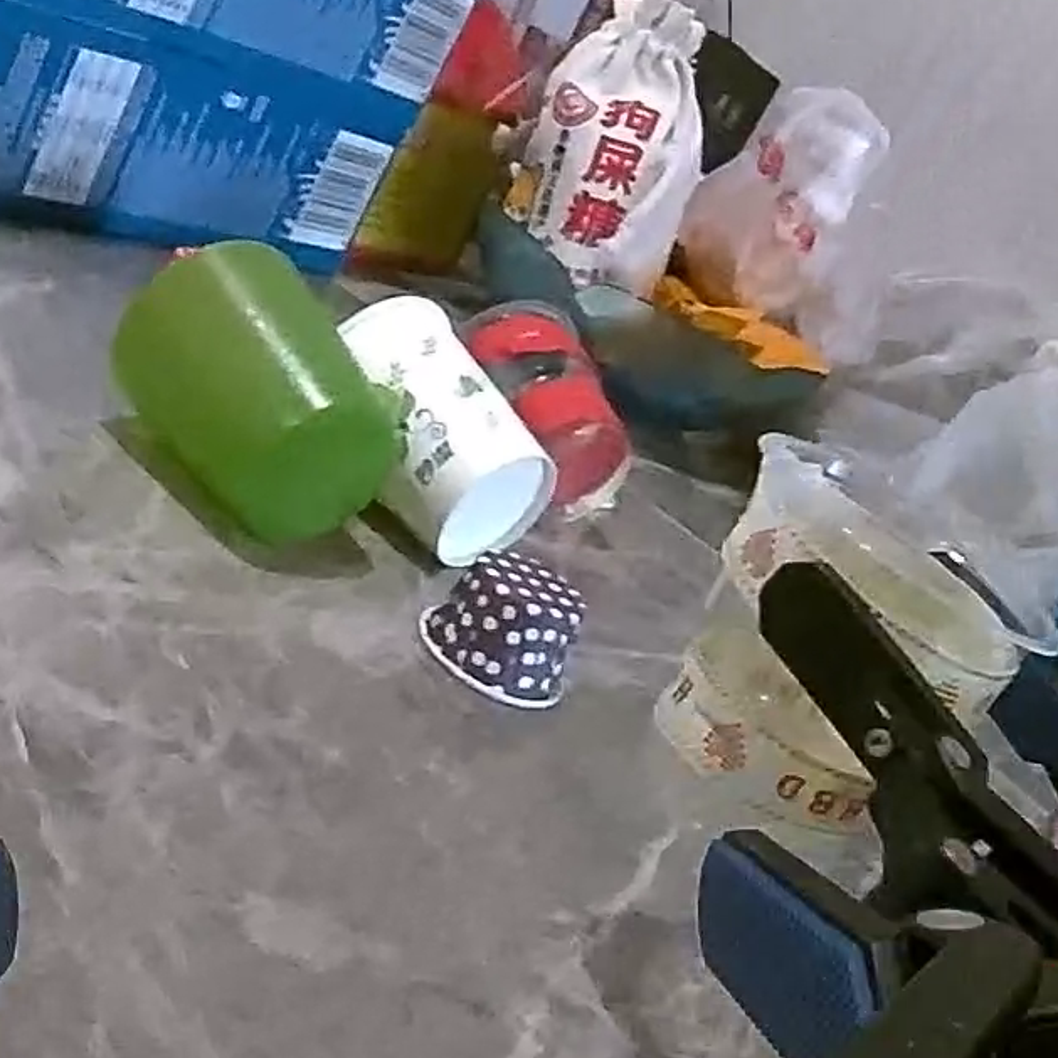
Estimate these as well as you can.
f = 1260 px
| depth to the green plastic cup at 229,360 | 38.2 cm |
| the green plastic cup at 229,360 measured width | 6.4 cm |
| length estimate for the green plastic cup at 229,360 | 10.0 cm |
| the white paper cup at 471,481 z-depth | 41.4 cm |
